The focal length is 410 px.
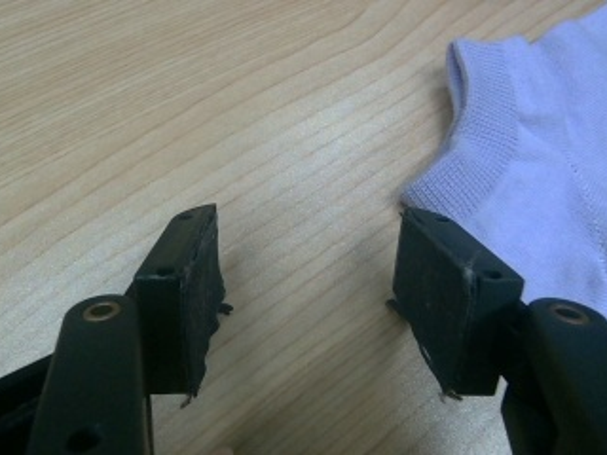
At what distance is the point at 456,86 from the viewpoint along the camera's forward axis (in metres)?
0.133

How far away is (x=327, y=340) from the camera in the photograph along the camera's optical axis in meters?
0.104

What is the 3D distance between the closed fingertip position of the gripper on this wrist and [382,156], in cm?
4.1

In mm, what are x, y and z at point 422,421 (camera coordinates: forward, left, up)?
(98, -27, -45)

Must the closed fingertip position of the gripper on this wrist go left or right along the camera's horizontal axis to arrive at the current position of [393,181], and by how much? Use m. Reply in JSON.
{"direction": "right", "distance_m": 0.026}

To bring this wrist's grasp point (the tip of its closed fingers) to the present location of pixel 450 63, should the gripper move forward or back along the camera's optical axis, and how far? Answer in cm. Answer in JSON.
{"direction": "forward", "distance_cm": 2.2}

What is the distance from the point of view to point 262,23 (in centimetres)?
15.1

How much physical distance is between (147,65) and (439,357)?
12.8 centimetres

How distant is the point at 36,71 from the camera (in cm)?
13.4

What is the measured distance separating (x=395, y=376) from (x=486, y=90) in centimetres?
8.9

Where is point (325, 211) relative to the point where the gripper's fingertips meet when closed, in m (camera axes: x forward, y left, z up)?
(0.006, -0.005, 0.012)

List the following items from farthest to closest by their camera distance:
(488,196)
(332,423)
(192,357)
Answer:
(488,196), (332,423), (192,357)

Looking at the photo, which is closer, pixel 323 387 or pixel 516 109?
pixel 323 387

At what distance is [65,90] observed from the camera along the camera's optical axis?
0.131 meters

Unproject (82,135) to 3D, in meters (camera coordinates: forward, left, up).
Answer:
(0.124, 0.070, 0.029)

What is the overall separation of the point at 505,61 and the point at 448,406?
10.5 cm

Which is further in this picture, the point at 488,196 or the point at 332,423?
the point at 488,196

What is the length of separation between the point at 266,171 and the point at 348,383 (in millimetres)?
63

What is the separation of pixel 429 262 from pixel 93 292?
83mm

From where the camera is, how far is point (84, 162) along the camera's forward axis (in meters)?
0.120

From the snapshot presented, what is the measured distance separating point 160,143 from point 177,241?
0.058 metres

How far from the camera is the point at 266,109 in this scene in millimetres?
134

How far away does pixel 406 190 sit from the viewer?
118mm

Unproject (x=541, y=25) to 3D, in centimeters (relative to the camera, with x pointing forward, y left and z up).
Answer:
(16.0, -8.8, 7.5)

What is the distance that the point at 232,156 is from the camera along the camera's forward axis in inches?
4.92

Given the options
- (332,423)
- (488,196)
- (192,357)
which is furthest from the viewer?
(488,196)

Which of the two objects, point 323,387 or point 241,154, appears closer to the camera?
point 323,387
